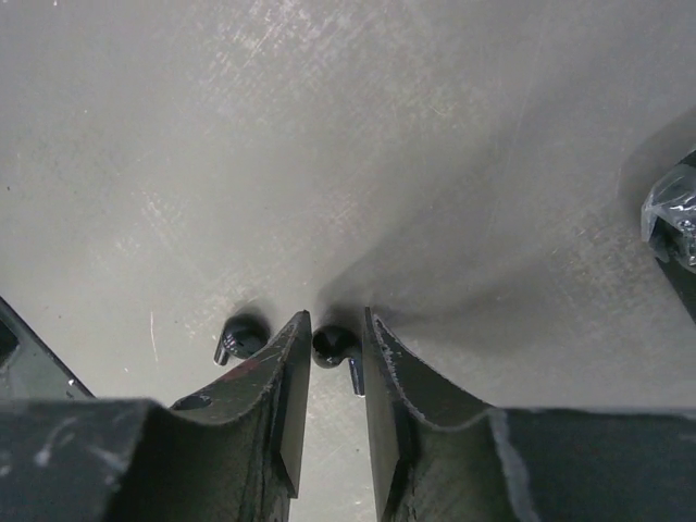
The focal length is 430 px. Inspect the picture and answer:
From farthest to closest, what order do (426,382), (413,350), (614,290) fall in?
(413,350) → (614,290) → (426,382)

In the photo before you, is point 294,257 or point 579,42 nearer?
point 579,42

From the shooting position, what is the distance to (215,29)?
129mm

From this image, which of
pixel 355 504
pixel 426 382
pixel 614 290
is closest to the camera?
pixel 426 382

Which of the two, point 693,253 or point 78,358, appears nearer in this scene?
point 693,253

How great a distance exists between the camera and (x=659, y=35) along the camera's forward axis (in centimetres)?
9.6

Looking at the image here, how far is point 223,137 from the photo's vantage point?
0.467 feet

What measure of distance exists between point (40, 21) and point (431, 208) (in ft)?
0.494

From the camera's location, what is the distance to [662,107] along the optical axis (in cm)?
10.1

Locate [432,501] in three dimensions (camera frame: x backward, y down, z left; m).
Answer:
(-0.056, 0.031, -0.011)

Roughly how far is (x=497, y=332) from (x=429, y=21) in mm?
93

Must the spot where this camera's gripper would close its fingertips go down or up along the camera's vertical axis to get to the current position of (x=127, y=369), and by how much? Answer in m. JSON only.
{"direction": "down", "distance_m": 0.031}

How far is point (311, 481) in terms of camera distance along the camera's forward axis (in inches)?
7.67

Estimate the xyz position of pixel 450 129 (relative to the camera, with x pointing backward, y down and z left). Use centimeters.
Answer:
(-11.8, -3.7, -2.9)

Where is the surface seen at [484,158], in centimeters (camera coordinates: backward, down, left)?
(-11.8, -3.0, -3.8)

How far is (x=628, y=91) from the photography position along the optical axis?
0.102 meters

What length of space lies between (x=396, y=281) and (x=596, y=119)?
7.2 cm

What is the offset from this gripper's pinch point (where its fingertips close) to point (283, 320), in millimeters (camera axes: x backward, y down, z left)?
(-15, 1, 21)

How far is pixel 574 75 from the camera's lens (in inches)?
4.11

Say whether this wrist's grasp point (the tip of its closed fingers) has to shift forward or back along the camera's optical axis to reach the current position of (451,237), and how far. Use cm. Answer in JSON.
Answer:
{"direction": "back", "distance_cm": 1.9}

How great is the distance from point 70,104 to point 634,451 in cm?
19.3

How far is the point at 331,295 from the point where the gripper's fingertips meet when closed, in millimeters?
10

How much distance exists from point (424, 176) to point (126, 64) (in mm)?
108

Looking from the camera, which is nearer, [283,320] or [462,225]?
[462,225]

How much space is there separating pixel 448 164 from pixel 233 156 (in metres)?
0.071

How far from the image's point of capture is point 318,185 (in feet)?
0.452

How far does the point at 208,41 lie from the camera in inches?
5.17
